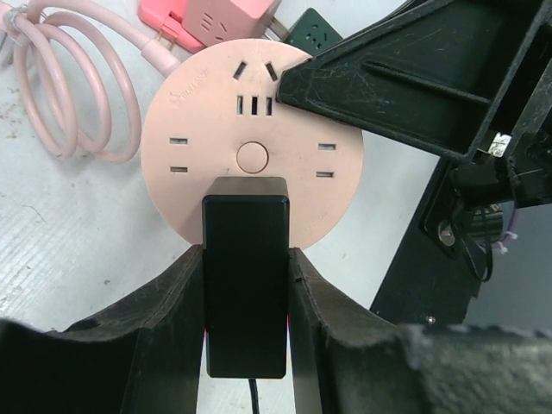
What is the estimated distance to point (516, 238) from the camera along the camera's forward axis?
534 mm

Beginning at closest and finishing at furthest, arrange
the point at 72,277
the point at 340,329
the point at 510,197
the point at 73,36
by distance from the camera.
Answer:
the point at 340,329
the point at 72,277
the point at 73,36
the point at 510,197

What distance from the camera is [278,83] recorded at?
16.0cm

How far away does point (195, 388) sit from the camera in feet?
0.370

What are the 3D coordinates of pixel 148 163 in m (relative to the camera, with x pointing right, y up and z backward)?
(-0.058, 0.020, -0.167)

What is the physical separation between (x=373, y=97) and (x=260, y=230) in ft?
0.243

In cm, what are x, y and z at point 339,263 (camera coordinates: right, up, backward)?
(6.4, -5.7, -37.9)

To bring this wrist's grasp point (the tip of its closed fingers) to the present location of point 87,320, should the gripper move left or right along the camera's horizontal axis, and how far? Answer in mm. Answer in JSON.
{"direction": "left", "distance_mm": 28}

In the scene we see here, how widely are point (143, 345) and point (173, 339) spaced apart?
2.2cm

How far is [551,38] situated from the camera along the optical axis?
0.468 ft

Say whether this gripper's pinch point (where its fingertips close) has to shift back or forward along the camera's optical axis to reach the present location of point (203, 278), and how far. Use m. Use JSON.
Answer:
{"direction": "back", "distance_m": 0.021}

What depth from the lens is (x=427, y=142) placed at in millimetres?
152

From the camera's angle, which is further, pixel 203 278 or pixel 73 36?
pixel 73 36

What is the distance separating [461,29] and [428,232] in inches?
13.08

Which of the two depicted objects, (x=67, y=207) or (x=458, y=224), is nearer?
(x=67, y=207)

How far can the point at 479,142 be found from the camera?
14.8 centimetres

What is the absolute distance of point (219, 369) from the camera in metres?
0.136

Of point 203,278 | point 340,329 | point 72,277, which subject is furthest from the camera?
point 72,277

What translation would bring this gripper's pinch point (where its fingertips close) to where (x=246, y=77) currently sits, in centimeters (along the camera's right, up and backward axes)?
(-0.1, 7.4, -1.1)

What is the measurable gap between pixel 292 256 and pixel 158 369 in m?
0.065

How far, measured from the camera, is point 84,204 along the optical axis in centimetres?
27.0

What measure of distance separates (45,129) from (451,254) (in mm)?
442

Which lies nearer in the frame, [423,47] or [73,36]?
[423,47]

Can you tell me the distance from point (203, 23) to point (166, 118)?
7.35 inches

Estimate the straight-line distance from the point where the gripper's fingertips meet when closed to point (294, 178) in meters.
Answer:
0.041

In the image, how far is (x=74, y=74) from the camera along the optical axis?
0.930 feet

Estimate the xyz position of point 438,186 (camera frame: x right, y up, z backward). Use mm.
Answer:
(200, 25, -468)
